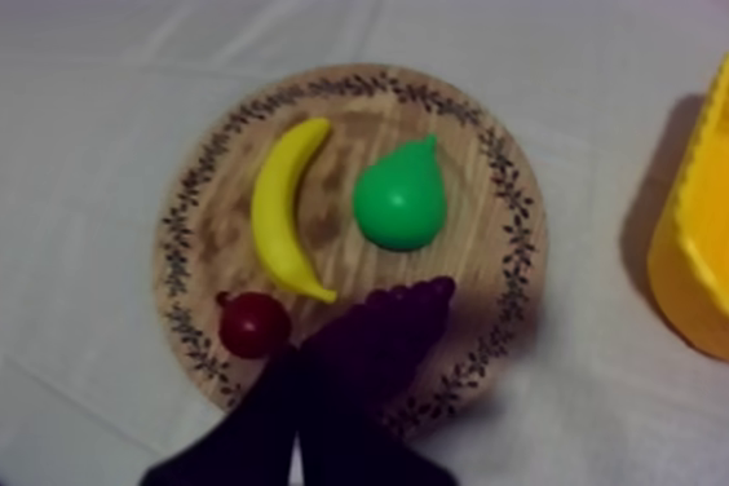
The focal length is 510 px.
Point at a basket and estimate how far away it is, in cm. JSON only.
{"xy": [710, 246], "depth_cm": 30.7}
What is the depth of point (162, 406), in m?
0.368
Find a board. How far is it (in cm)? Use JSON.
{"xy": [173, 246], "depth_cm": 39.7}
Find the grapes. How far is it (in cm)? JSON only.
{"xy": [385, 330], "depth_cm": 30.2}
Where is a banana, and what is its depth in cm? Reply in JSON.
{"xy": [282, 213], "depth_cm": 35.7}
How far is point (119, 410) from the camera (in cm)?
37.4
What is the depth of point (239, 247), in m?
0.390
